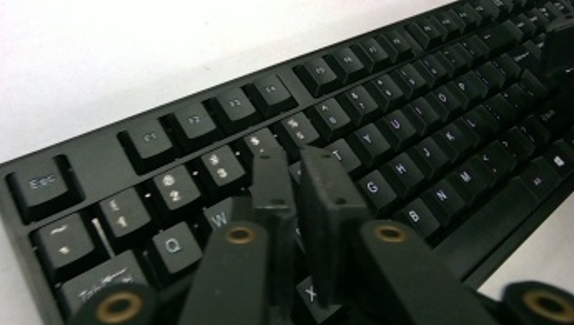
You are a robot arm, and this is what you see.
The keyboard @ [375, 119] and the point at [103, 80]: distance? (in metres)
Looks like 0.129 metres.
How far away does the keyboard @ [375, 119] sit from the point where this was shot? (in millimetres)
Close to 176 millimetres.
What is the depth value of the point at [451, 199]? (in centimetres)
16.2 centimetres, roughly.
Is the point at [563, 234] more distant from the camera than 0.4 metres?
No
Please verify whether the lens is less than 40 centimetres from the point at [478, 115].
Yes
